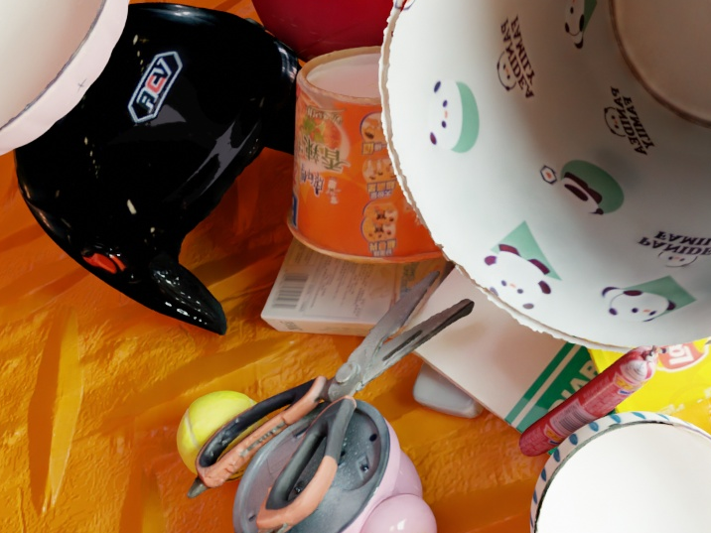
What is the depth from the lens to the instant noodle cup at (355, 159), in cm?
64.8
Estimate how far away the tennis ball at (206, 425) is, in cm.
65.5
